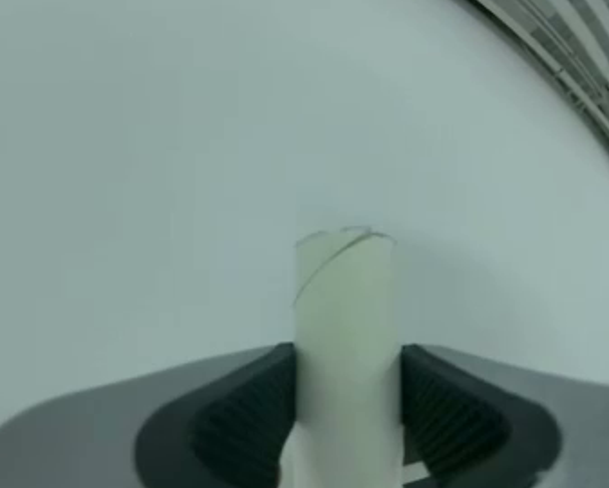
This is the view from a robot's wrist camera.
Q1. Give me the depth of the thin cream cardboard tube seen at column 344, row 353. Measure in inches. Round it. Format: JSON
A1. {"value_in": 4}

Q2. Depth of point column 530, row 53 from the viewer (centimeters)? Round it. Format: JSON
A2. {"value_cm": 92}

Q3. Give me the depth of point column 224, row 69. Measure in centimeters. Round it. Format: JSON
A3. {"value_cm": 29}

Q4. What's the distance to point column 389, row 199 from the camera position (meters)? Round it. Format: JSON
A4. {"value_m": 0.32}

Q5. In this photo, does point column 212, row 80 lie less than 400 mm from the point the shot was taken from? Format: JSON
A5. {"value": true}

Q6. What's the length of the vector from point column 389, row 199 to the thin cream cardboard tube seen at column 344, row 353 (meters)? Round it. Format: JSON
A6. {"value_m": 0.25}

